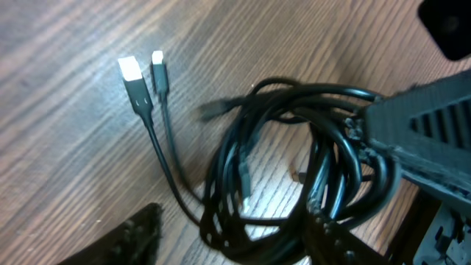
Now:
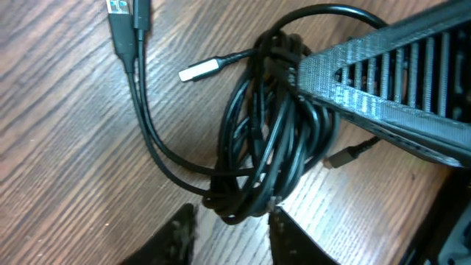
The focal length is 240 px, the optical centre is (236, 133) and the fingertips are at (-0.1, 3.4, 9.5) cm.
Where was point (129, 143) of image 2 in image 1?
[124, 143]
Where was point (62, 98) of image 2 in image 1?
[64, 98]
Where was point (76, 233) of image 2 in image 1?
[68, 229]
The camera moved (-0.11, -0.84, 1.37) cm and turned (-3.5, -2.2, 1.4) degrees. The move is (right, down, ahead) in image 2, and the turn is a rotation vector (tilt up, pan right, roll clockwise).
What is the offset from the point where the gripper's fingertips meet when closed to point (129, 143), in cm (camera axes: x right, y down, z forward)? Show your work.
Match in image 1: (124, 143)
Lens distortion: small, but there's too little parallax to triangulate reliably
Depth ≈ 16.8 cm
Right of the camera = (x − centre x) × depth ÷ focal length = (129 − 236) × 16.8 ÷ 240 = -7.5 cm
Down from the camera = (y − centre y) × depth ÷ focal length = (143 − 133) × 16.8 ÷ 240 = 0.7 cm
Offset = (right, down, depth) − fingertips = (-7.5, 0.7, 16.8) − (-0.1, 3.4, 9.5) = (-7.4, -2.7, 7.3) cm
If I closed now, would that point be between the fingertips? no
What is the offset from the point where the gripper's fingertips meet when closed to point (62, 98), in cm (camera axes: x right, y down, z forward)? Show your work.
Match in image 1: (64, 98)
Lens distortion: small
Corrected for the turn = (64, 98) rotated by (3.5, 2.2, -1.4) degrees = (75, 88)
Parallax in x = 75 − 62 = 13 px
Pixels from centre = 75 − 236 = -161 px
Depth = (focal length × move right − pixels from centre × move ahead) ÷ parallax = (240 × (-0.11) − (-161) × 1.37) ÷ 13 = (-26.4 − (-220.57)) ÷ 13 = 194.17 ÷ 13 = 14.9 cm
Right of the camera = (x − centre x) × depth ÷ focal length = (62 − 236) × 14.9 ÷ 240 = -10.8 cm
Down from the camera = (y − centre y) × depth ÷ focal length = (98 − 133) × 14.9 ÷ 240 = -2.2 cm
Offset = (right, down, depth) − fingertips = (-10.8, -2.2, 14.9) − (-0.1, 3.4, 9.5) = (-10.7, -5.6, 5.4) cm
If I closed now, would that point be between the fingertips? no
